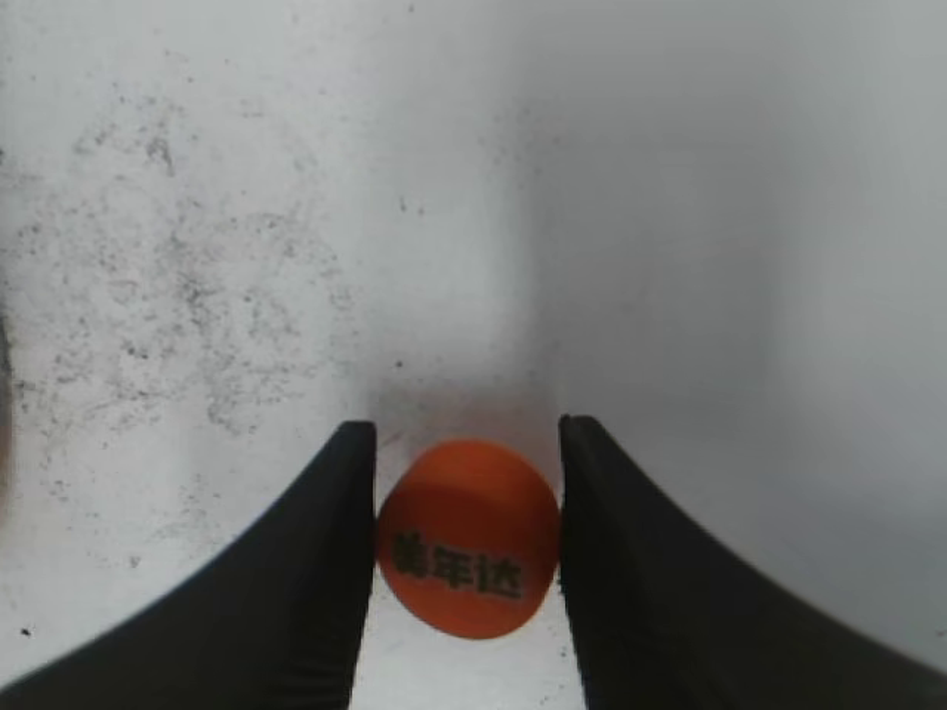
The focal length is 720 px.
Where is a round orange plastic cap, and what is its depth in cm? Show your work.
Pixel: (468, 524)
Endpoints: (428, 623), (513, 452)
Apparent size = √((513 − 428)² + (623 − 452)²) = 191 px
Actual size ≈ 2.8 cm
Depth = focal length × actual size ÷ apparent size = 720 × 2.8 ÷ 191 = 10.6 cm
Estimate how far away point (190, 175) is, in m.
0.134
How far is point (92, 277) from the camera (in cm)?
13.8
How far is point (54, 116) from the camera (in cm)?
13.6
